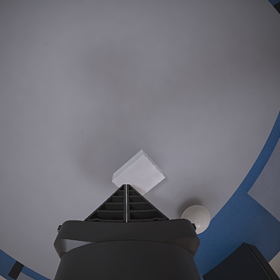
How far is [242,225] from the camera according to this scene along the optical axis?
1314mm

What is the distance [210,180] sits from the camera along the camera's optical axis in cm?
18.7

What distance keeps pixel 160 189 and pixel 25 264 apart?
0.39m

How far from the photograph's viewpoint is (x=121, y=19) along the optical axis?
0.14m

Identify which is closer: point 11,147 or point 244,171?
point 11,147

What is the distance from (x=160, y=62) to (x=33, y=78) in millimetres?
147

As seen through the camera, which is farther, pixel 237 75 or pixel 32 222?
pixel 32 222

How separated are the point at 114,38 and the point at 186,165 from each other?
0.17 meters

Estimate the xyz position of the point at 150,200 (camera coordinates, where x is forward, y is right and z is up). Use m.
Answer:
(0.185, 0.015, -0.076)

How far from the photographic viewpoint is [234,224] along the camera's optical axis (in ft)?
4.22

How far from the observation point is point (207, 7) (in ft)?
0.45

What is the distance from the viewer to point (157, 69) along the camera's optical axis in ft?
0.50

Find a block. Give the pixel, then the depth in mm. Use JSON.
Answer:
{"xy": [138, 173], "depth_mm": 153}

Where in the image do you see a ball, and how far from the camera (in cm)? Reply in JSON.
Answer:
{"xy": [198, 217], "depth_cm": 16.1}

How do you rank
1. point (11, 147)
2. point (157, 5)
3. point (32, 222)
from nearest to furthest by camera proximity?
point (157, 5) < point (11, 147) < point (32, 222)

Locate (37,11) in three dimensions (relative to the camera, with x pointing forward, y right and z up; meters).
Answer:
(0.117, -0.127, 0.170)

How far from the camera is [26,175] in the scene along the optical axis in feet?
0.54

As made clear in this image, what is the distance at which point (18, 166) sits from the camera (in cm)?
16.0

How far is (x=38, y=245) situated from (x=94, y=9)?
1.266ft
